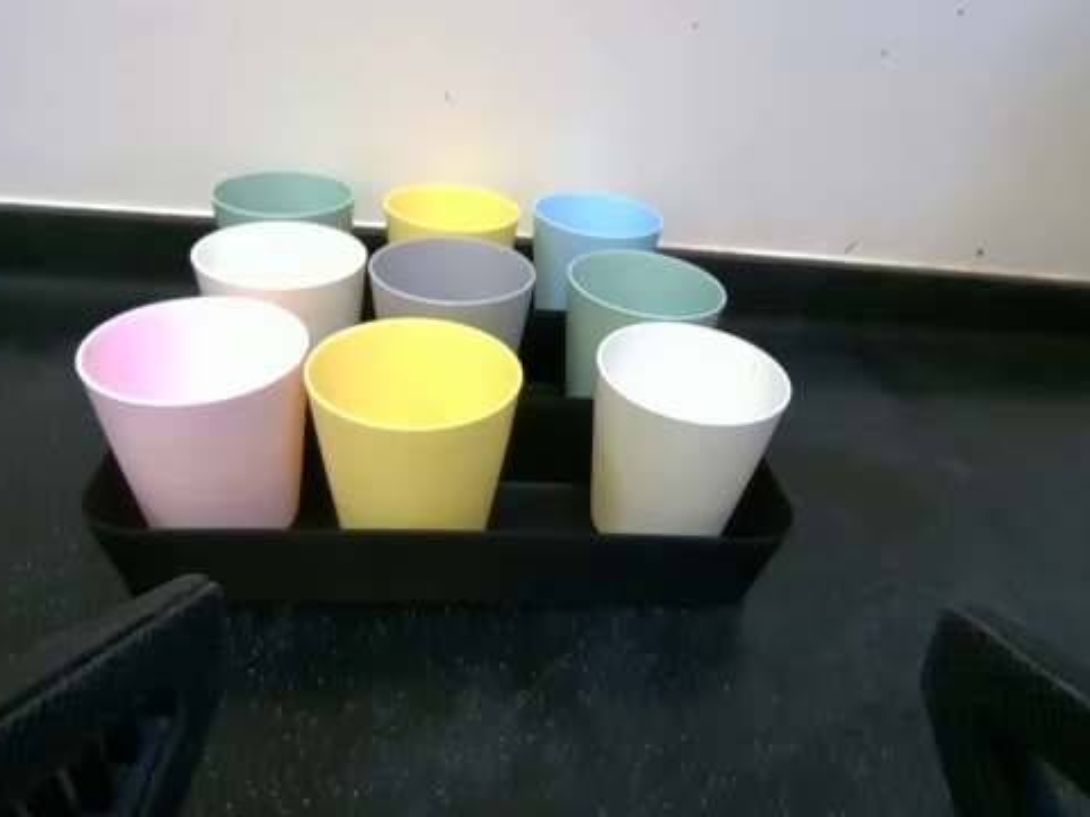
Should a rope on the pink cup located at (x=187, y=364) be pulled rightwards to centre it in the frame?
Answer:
yes
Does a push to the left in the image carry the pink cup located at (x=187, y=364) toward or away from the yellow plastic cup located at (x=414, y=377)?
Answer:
away from
